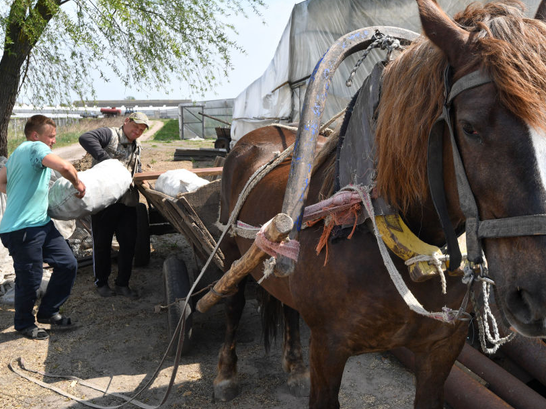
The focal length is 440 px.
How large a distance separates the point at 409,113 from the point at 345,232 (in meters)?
0.53

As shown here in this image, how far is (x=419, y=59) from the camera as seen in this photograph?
140 centimetres

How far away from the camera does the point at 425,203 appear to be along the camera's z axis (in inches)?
58.6

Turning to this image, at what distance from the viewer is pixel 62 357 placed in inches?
141

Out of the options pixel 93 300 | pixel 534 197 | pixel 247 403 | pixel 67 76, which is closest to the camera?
pixel 534 197

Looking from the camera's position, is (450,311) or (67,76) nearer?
(450,311)

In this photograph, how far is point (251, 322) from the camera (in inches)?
164

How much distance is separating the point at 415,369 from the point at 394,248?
2.73 feet

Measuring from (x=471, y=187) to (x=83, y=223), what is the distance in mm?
5656

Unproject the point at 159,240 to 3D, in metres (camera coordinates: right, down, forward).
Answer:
(-1.75, 0.56, 6.80)

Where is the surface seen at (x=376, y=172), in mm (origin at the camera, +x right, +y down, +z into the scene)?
(381, -119, 1601)

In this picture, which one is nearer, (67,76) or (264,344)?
(264,344)

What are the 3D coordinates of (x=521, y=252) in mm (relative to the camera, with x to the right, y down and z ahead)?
(605, 116, 1043)

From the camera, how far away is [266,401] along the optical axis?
9.81 feet

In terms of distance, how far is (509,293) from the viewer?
107cm

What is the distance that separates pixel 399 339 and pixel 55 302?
3374 mm

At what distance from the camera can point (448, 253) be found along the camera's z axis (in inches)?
56.6

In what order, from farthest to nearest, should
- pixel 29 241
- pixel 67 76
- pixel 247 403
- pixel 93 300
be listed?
pixel 67 76 → pixel 93 300 → pixel 29 241 → pixel 247 403

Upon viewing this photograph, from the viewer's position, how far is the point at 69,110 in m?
8.50

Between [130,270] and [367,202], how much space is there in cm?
376

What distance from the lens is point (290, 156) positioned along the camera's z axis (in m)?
2.59

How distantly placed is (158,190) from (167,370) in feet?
5.47

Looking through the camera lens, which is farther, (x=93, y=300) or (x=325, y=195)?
(x=93, y=300)
